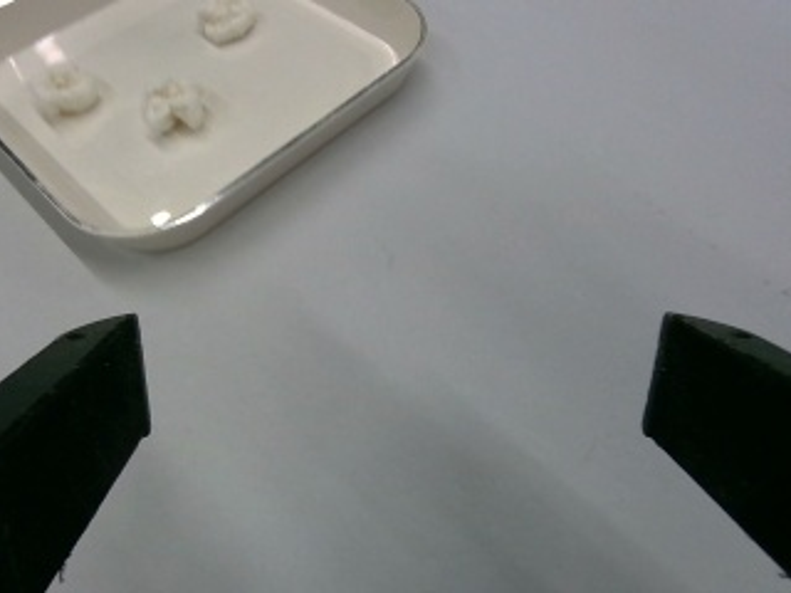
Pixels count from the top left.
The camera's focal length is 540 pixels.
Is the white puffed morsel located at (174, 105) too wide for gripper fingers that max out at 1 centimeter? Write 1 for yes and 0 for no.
1
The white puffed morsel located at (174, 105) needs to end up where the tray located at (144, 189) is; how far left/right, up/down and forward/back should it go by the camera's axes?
0.9 centimeters to the left, 3.0 centimeters down, 0.4 centimeters back
